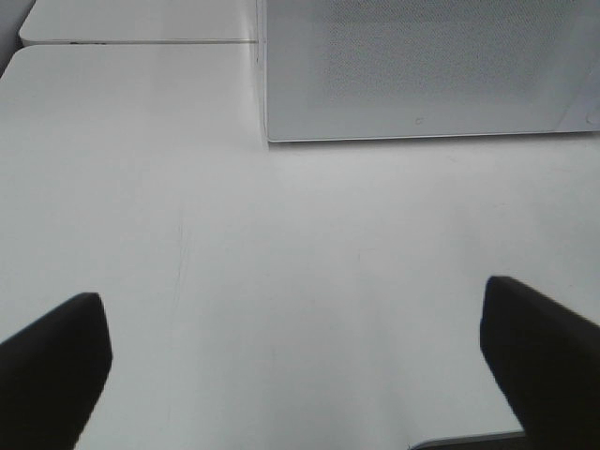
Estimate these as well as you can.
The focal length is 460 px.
Relative to where the gripper currently aims, the white microwave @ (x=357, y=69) lies seven centimetres to the right and three centimetres up.
The approach-axis offset between the TCP and the white microwave is thirty-nine centimetres.
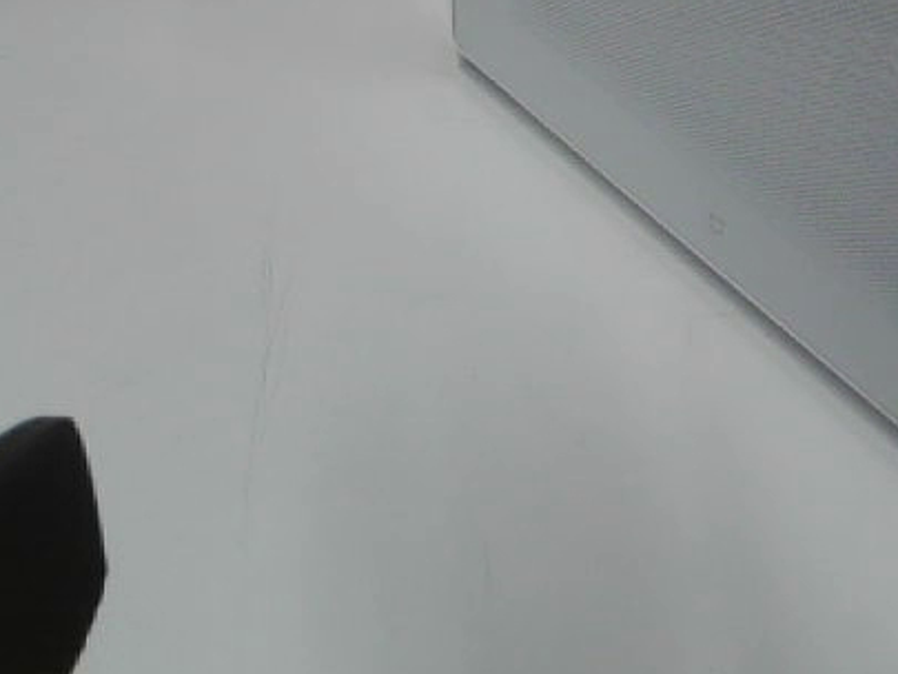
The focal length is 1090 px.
Relative to where the gripper currently aims, the white microwave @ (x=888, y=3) lies eleven centimetres to the right and one centimetre up.
The approach-axis offset between the TCP and the white microwave is twenty-three centimetres.
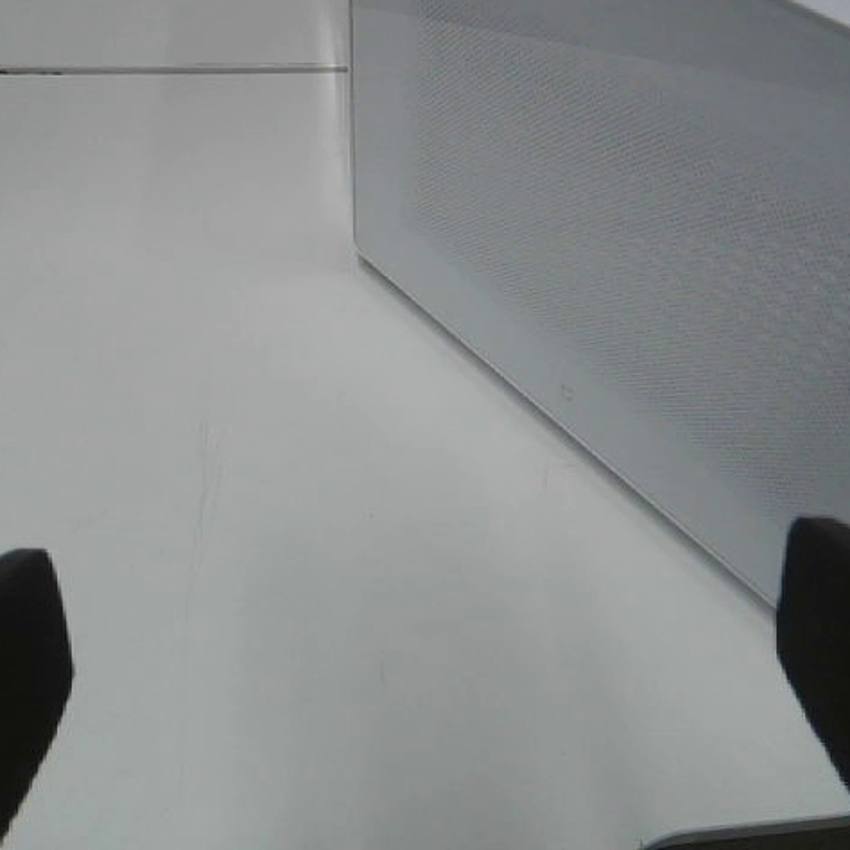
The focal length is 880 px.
Relative to where the gripper currently aims, the white microwave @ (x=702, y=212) lies ten centimetres to the right and one centimetre up.
The approach-axis offset between the TCP and the white microwave is twenty-three centimetres.
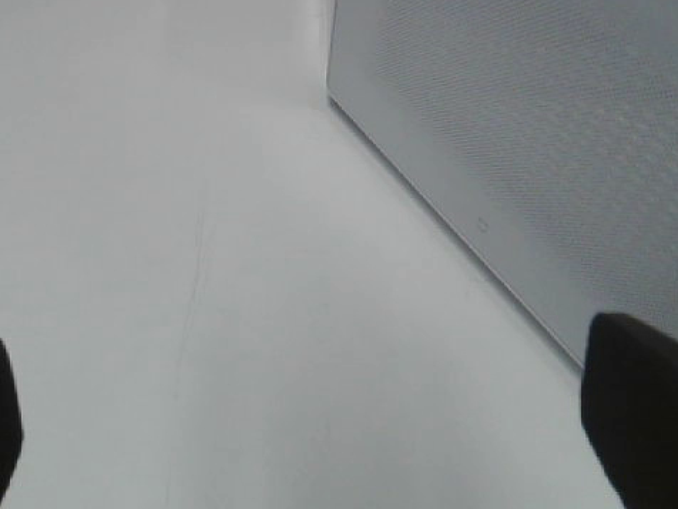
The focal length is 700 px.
Relative to where the gripper currently aims, the white microwave @ (x=546, y=56) lies twelve centimetres to the right and two centimetres up.
The approach-axis offset between the TCP and the white microwave @ (x=546, y=56) is twenty-four centimetres.
